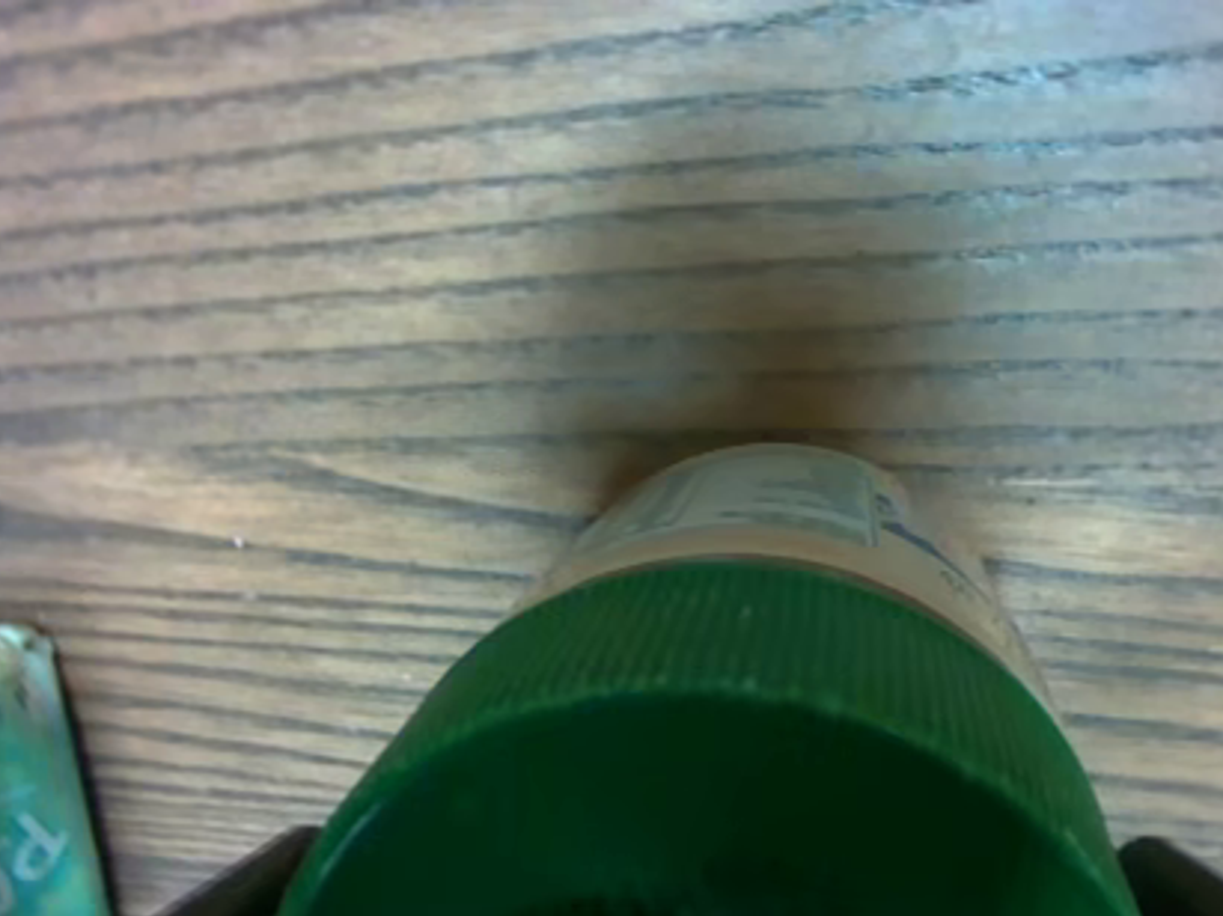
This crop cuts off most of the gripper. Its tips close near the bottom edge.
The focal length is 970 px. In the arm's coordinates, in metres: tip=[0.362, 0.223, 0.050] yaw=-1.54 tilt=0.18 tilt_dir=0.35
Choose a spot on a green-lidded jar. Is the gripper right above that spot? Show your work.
Green-lidded jar: pixel (712, 846)
Spot straight below the gripper: (775, 665)
Error right in the picture ≈ 0.000 m
Error up in the picture ≈ 0.025 m, ignoring height (the point only appears below the landing spot because of the viewpoint)
Picture right, in the arm's axes = (cos(yaw), sin(yaw)) = (cos(-1.54), sin(-1.54)) = (0.031, -1.000)
Picture up, in the arm's axes = (-sin(yaw), cos(yaw)) = (1.000, 0.031)
Move = error right * picture right + error up * picture up = 0.000 * (0.031, -1.000) + 0.025 * (1.000, 0.031) = (0.025, 0.001) m
New position = tip + move = (0.362, 0.223) + (0.025, 0.001) = (0.387, 0.224) m
Distance to move = sqrt(0.025^2 + 0.001^2) = 0.025 m
Lined up (within 0.02 m)? 0.025 >= 0.02, so no
